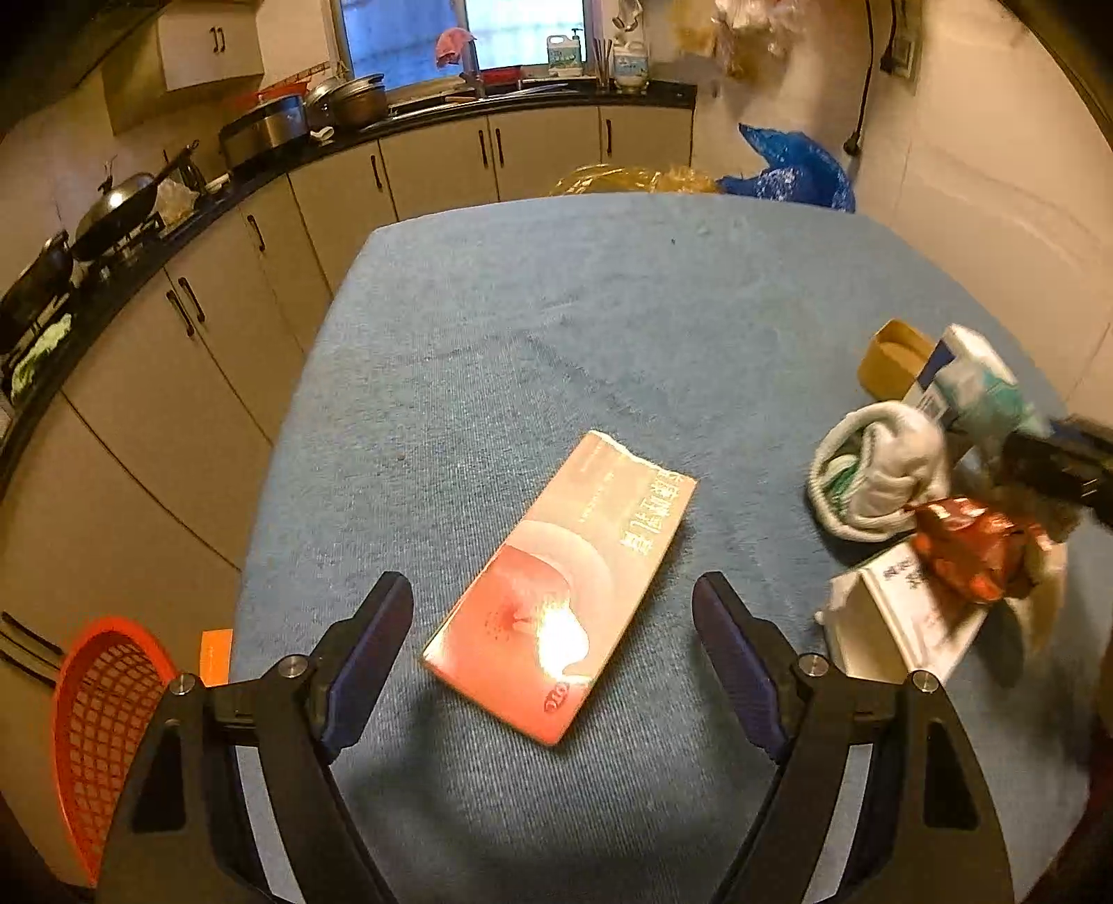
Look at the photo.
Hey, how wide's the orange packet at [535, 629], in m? 0.045 m.
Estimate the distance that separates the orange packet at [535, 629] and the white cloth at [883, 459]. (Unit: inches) 5.1 in.
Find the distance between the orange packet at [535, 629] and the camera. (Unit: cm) 11.6 cm.
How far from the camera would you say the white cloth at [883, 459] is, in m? 0.117 m.
